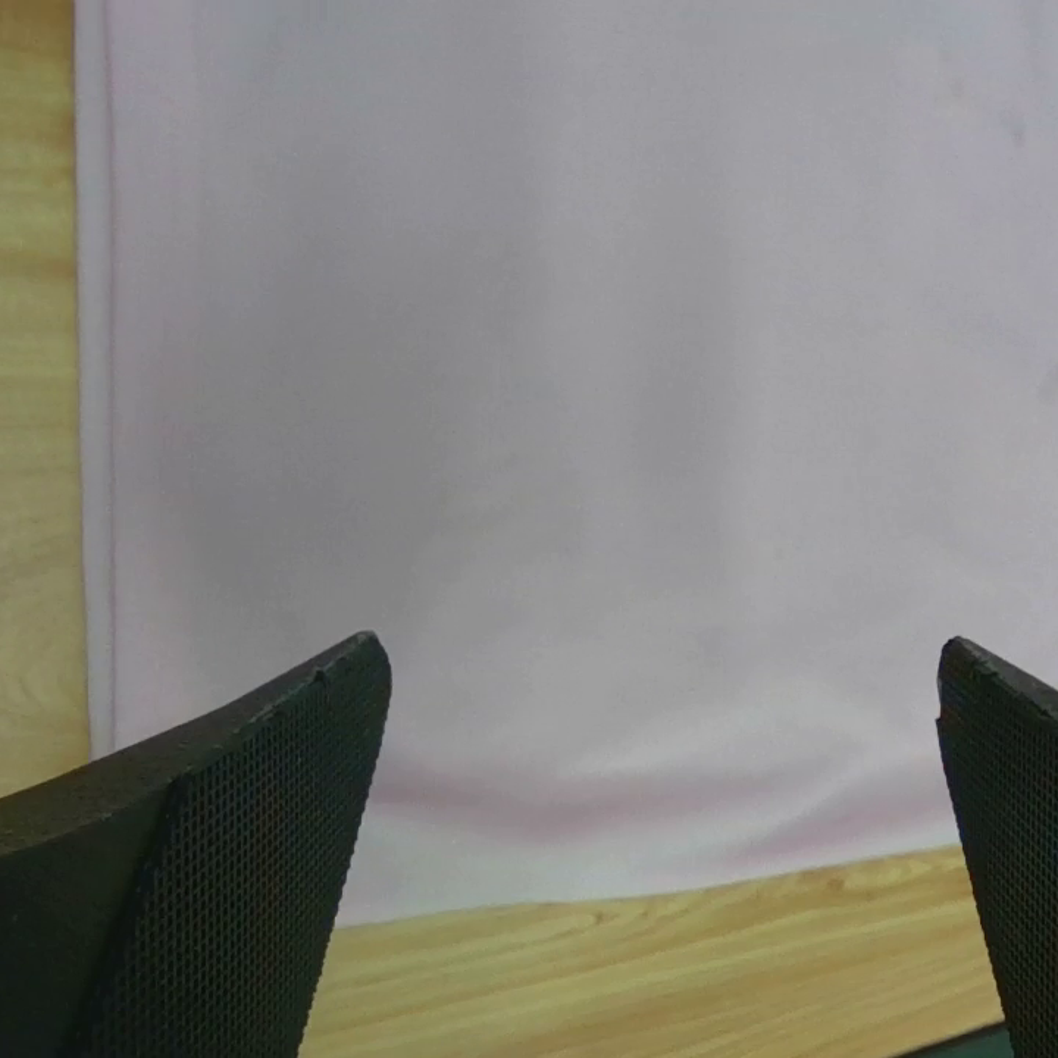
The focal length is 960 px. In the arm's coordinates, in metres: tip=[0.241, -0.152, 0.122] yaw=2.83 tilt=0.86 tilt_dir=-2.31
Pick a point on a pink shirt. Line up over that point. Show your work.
Pink shirt: at (706, 398)
Spot straight below the gripper: (472, 565)
Error right in the image: about 0.069 m
Error up in the image: about 0.045 m
Image right, in the arm's axes = (cos(yaw), sin(yaw)) = (cos(2.83), sin(2.83)) = (-0.952, 0.307)
Image up, in the arm's axes = (-sin(yaw), cos(yaw)) = (-0.307, -0.952)
Move = error right * image right + error up * image up = 0.069 * (-0.952, 0.307) + 0.045 * (-0.307, -0.952) = (-0.080, -0.022) m
Goal = tip + move = (0.241, -0.152) + (-0.080, -0.022) = (0.161, -0.174) m
Length of the move = sqrt((-0.080)^2 + (-0.022)^2) = 0.083 m
Lined up to begin with (within 0.02 m)? 0.083 >= 0.02, so no
